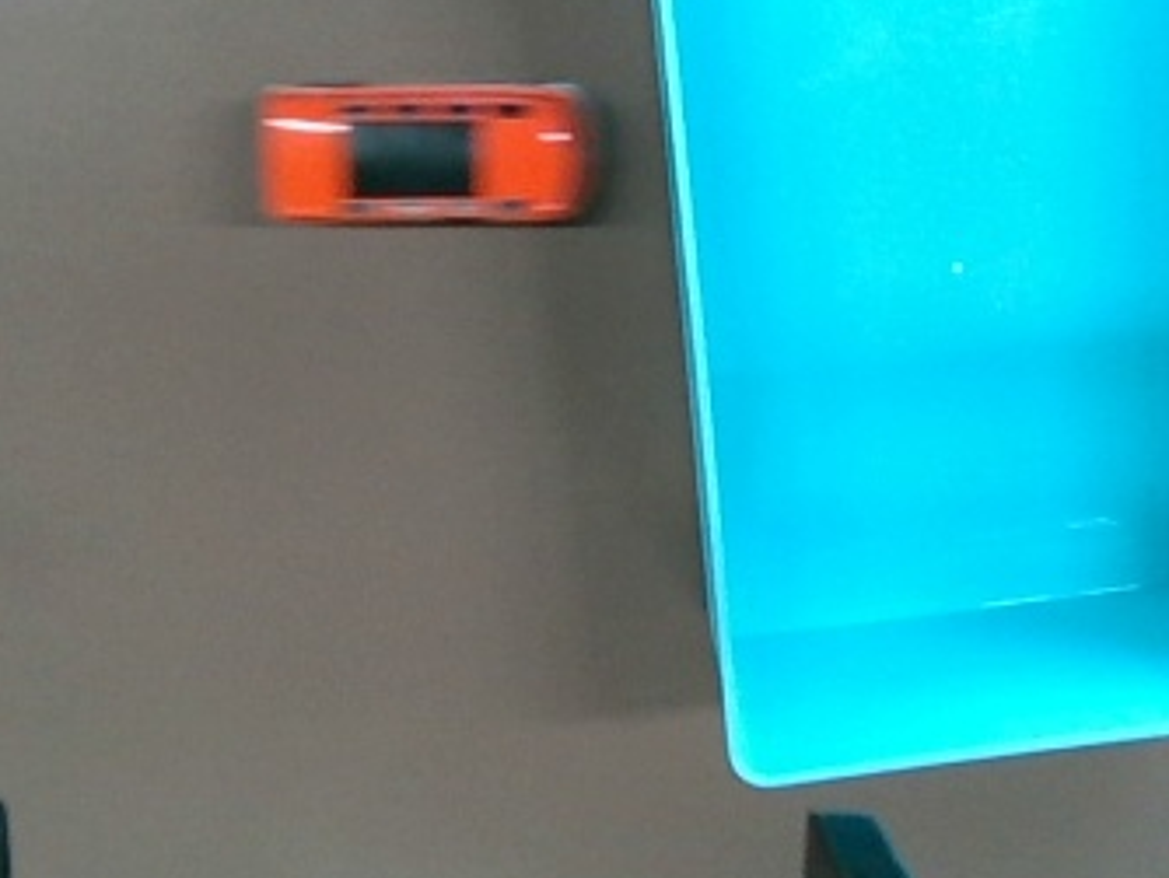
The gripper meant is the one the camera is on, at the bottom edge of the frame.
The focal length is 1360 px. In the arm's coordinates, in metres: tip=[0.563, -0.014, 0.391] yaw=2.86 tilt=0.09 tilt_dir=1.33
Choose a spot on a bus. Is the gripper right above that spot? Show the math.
Bus: pixel (428, 155)
Spot straight below the gripper: (467, 298)
Gap right in the image ≈ -0.011 m
Gap up in the image ≈ 0.061 m
Image right, in the arm's axes = (cos(yaw), sin(yaw)) = (cos(2.86), sin(2.86)) = (-0.961, 0.278)
Image up, in the arm's axes = (-sin(yaw), cos(yaw)) = (-0.278, -0.961)
Move = gap right * image right + gap up * image up = -0.011 * (-0.961, 0.278) + 0.061 * (-0.278, -0.961) = (-0.006, -0.062) m
Target = tip + move = (0.563, -0.014) + (-0.006, -0.062) = (0.557, -0.076) m
Length of the move = sqrt((-0.006)^2 + (-0.062)^2) = 0.062 m
Lined up (within 0.02 m)? 0.062 >= 0.02, so no
